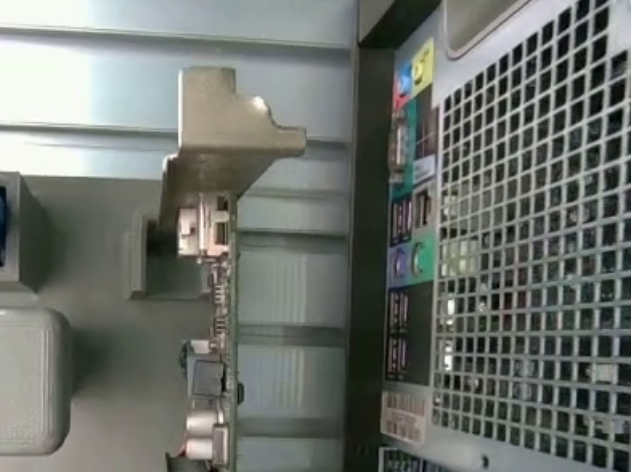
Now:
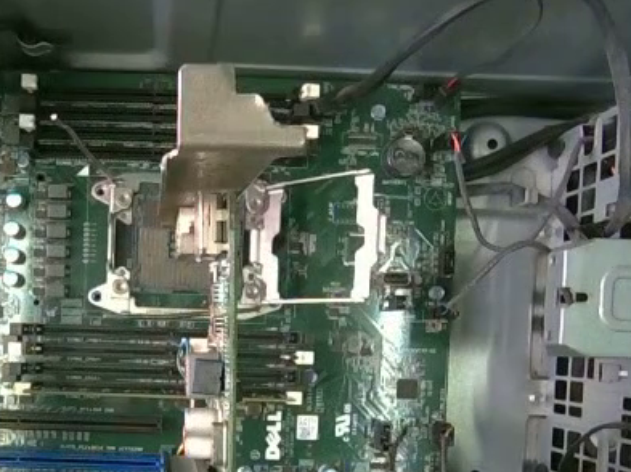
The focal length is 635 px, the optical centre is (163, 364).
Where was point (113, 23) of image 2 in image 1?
out of view
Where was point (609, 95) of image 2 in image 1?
out of view
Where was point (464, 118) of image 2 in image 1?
out of view
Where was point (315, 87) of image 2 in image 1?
out of view
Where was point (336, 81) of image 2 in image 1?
out of view
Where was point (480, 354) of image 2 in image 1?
out of view
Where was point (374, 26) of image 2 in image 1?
out of view
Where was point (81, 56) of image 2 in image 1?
out of view
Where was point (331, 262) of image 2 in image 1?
out of view
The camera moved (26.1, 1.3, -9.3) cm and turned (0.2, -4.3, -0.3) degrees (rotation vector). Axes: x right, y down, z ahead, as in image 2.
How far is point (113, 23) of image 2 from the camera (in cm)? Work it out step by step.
Same point in image 1: out of view, so can't triangulate
Estimated depth ≈ 28.9 cm
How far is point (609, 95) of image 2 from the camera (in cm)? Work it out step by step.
Same point in image 1: out of view, so can't triangulate
Estimated depth ≈ 33.1 cm
